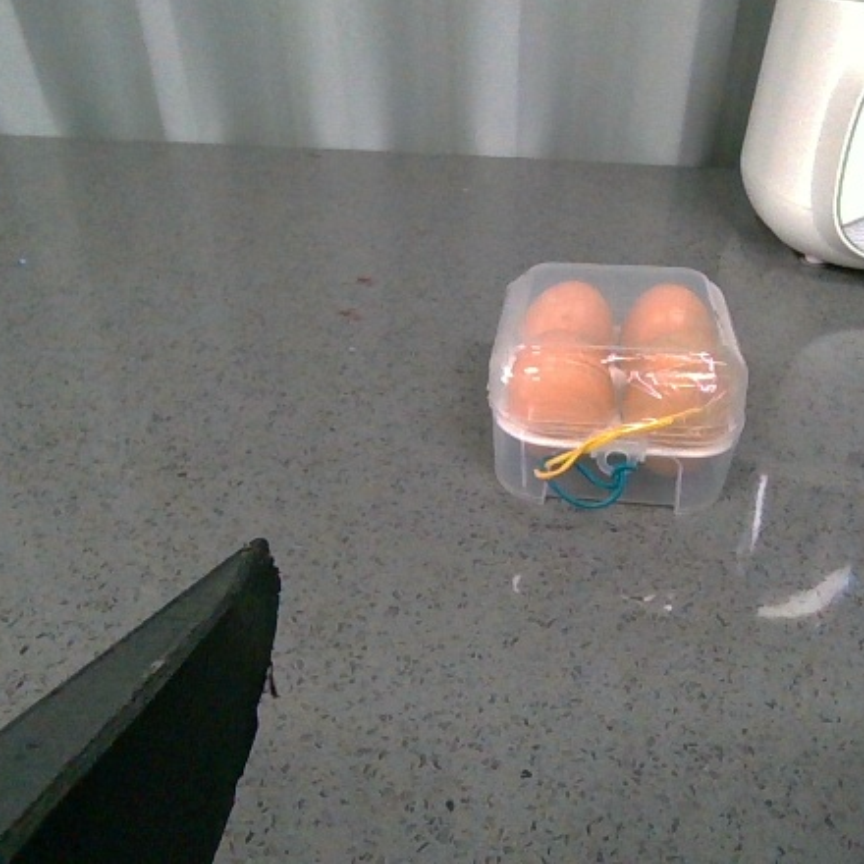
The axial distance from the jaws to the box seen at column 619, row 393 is 18 cm.
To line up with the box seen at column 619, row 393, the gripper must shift right.
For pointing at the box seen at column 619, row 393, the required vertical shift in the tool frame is down.
